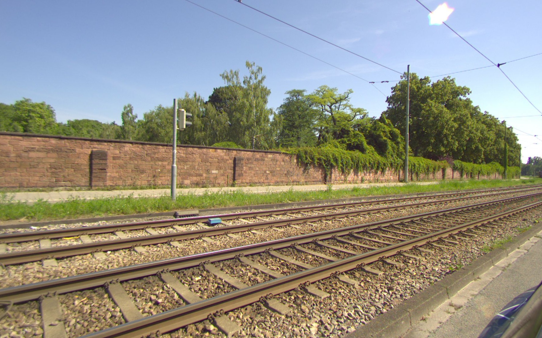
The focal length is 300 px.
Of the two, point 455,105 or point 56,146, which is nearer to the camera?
point 56,146

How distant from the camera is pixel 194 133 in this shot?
141 ft

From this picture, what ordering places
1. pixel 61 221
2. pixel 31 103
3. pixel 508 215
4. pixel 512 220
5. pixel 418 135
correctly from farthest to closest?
pixel 31 103, pixel 418 135, pixel 508 215, pixel 512 220, pixel 61 221

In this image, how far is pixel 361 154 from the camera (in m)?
24.5

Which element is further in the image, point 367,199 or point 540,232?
point 367,199

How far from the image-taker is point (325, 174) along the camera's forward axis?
21329 mm

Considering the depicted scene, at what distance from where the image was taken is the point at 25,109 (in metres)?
56.9

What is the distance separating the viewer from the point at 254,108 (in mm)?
34467

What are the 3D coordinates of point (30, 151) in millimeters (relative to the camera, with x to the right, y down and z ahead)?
(-8841, -606, 10790)

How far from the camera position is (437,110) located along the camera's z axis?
41112mm

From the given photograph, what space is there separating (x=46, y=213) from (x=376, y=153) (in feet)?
81.5

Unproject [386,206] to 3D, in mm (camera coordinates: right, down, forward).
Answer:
(4892, 1537, 12557)

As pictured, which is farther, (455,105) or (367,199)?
(455,105)

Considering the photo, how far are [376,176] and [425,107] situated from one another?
2320cm

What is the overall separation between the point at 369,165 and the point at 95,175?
67.6 ft

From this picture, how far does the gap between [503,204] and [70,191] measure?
19.4 m

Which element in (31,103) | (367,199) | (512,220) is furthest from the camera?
(31,103)

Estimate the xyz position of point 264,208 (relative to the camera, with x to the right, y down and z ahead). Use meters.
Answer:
(-0.22, 1.31, 10.29)

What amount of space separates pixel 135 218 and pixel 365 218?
661 centimetres

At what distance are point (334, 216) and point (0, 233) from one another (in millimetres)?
8017

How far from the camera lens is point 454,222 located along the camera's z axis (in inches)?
356

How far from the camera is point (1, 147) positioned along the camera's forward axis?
10.3 m

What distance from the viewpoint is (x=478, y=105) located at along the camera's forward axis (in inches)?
2347
